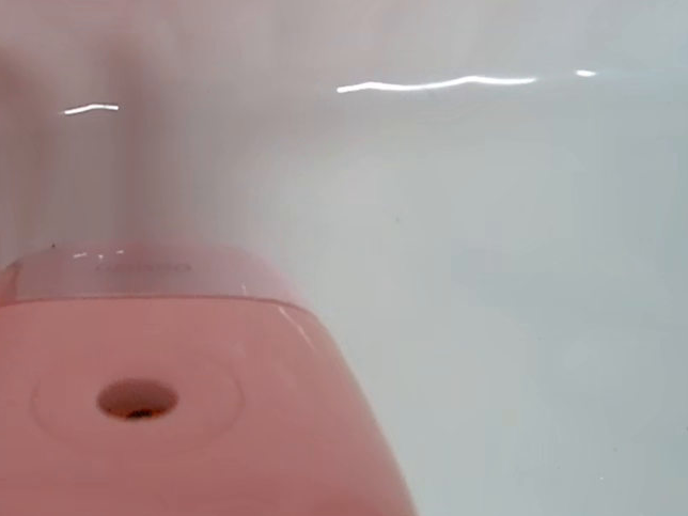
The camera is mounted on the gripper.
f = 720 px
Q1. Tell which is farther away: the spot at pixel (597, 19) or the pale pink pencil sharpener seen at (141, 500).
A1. spot at pixel (597, 19)

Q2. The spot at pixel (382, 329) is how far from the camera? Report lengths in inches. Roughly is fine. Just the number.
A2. 7

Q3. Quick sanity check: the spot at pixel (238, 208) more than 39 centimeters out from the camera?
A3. no

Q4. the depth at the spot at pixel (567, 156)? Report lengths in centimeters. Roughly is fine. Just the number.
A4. 17

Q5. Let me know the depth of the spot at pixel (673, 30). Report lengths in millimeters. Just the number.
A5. 164

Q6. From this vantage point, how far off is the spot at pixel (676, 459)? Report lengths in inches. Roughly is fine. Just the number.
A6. 7

